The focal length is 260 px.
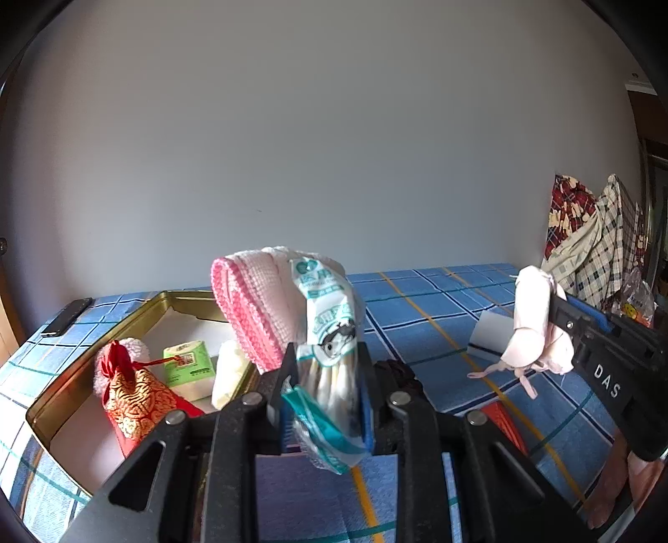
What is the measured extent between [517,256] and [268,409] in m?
0.78

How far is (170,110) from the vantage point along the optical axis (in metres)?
0.32

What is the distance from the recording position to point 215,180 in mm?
398

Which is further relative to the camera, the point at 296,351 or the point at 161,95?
the point at 161,95

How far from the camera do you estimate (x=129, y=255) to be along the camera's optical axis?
0.41 m

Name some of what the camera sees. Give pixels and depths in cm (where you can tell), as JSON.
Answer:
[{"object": "pink cloth", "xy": [250, 308], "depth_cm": 12.0}, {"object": "red pouch", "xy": [134, 397], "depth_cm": 14.0}, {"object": "white roll", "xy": [226, 371], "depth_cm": 19.2}, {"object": "green box", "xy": [185, 361], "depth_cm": 20.9}, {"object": "tin", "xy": [104, 338]}, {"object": "pale pink garment", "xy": [530, 330], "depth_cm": 12.3}]

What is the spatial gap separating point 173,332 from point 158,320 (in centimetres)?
4.0

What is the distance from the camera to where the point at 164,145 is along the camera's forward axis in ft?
1.14

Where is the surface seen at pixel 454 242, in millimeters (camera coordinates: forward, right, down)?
(530, 293, -101)

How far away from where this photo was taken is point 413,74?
0.37 m

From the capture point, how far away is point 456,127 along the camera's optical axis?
42.9cm

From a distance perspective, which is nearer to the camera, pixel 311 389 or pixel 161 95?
pixel 311 389

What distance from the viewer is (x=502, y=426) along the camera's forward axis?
144mm

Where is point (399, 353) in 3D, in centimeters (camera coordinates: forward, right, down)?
(27.2, 8.2, 7.7)

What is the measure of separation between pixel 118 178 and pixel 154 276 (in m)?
0.22

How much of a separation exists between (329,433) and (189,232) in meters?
0.46

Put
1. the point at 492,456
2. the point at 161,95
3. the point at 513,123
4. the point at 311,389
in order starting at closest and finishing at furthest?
the point at 492,456 → the point at 311,389 → the point at 161,95 → the point at 513,123

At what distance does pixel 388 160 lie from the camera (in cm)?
43.9
